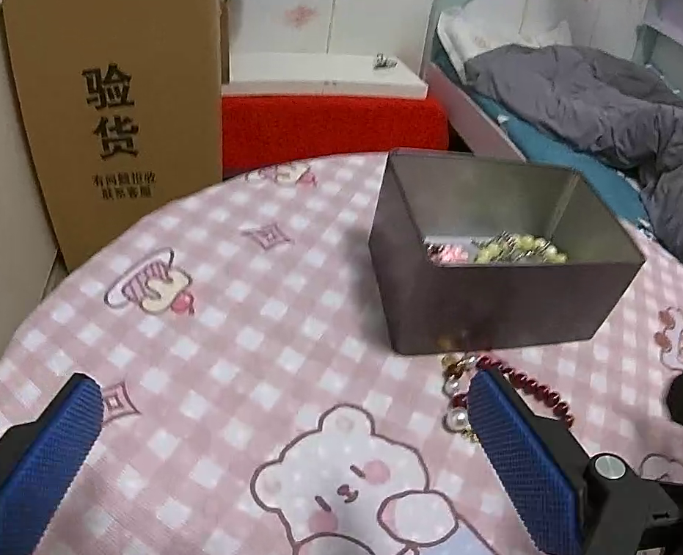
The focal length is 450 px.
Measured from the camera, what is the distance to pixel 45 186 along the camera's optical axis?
878 millimetres

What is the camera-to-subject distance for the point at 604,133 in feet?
3.440

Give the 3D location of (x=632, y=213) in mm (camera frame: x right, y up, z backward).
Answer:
(720, 141, -943)

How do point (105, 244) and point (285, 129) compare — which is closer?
point (105, 244)

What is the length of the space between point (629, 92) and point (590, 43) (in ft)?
1.843

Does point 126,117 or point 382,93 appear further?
point 382,93

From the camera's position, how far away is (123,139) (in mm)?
857

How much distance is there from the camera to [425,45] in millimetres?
1538

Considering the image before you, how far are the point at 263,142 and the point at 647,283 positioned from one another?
119.6 centimetres

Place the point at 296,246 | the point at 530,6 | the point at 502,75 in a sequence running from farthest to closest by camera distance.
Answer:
the point at 530,6
the point at 502,75
the point at 296,246

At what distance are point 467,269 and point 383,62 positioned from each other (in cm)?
144.5

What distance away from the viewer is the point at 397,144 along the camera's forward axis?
1433mm

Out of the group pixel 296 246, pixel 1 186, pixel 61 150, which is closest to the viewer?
pixel 296 246

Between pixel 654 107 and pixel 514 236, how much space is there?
1.024m

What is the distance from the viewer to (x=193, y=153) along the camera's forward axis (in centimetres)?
93.6

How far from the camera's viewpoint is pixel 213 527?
16.0 cm

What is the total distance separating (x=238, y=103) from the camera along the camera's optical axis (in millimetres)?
1207

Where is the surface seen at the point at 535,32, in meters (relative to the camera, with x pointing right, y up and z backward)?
(0.830, 0.972, -1.544)

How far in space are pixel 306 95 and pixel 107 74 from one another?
0.664 meters

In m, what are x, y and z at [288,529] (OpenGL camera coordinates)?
(-0.019, -0.104, -0.165)

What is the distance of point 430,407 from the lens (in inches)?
8.55

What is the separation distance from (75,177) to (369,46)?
3.713 ft

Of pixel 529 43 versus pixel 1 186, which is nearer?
pixel 1 186
